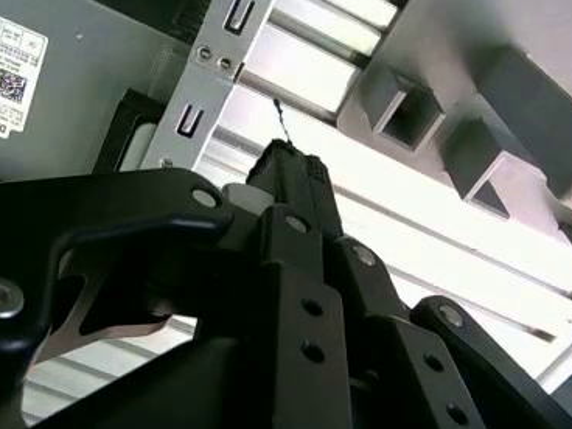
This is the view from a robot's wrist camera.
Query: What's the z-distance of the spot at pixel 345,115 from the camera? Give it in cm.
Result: Somewhere near 37.9 centimetres.
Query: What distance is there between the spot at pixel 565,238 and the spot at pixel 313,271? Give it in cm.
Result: About 37.1 centimetres, straight-line.
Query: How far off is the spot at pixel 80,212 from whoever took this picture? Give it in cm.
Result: The spot at pixel 80,212 sits about 9.4 centimetres away.
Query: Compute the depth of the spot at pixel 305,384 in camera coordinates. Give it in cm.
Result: About 7.7 centimetres from the camera.
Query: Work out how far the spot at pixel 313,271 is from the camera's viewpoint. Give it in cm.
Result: Somewhere near 10.7 centimetres.
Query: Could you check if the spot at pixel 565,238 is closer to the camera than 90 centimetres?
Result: Yes.
